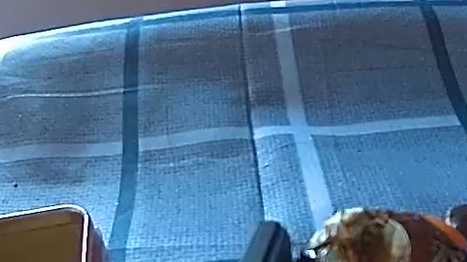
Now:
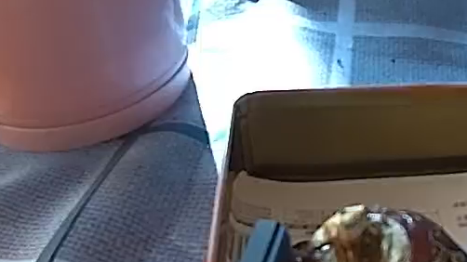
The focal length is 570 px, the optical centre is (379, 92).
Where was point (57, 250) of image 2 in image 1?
out of view
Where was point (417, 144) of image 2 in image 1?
out of view
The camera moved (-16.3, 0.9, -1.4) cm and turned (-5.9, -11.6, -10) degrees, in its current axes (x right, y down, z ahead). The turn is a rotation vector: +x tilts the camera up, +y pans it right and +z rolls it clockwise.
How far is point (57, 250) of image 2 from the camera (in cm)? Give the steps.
Same point in image 1: out of view, so can't triangulate
Estimated depth ≈ 18.7 cm
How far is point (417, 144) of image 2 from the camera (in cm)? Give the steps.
Same point in image 1: out of view, so can't triangulate
Estimated depth ≈ 24.2 cm
